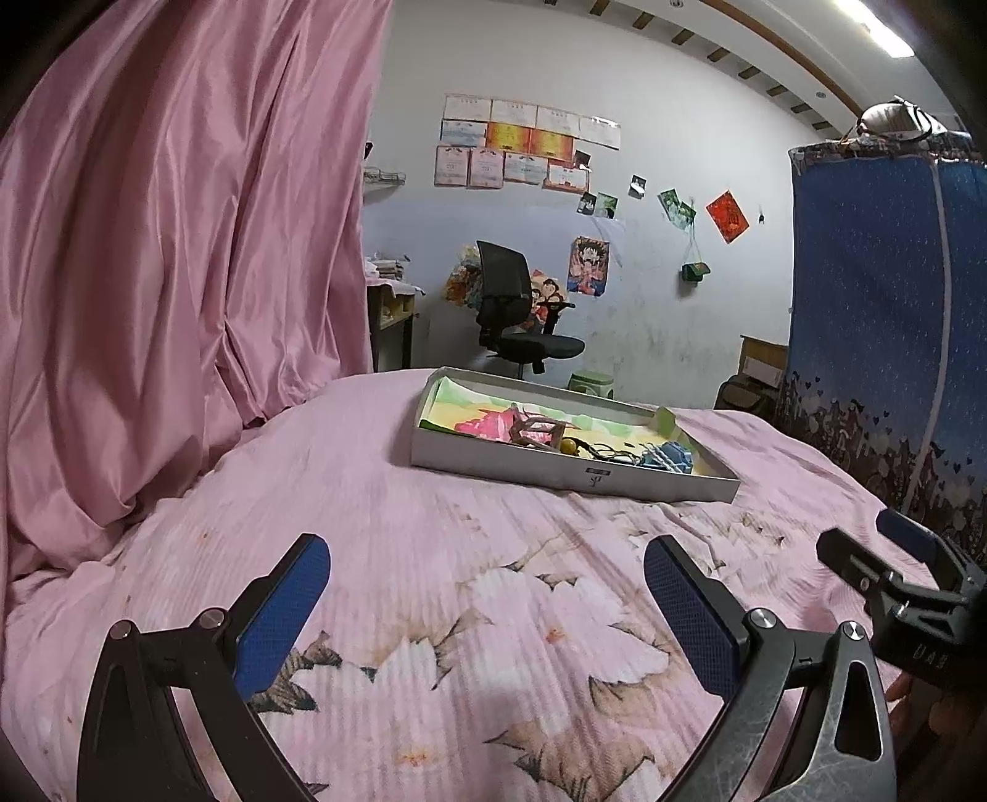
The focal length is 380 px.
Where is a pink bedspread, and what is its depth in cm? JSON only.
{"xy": [488, 647], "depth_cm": 13.6}
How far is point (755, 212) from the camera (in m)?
2.037
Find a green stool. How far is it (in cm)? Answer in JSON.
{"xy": [587, 382], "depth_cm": 216.9}
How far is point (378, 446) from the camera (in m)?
0.345
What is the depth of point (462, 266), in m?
2.118
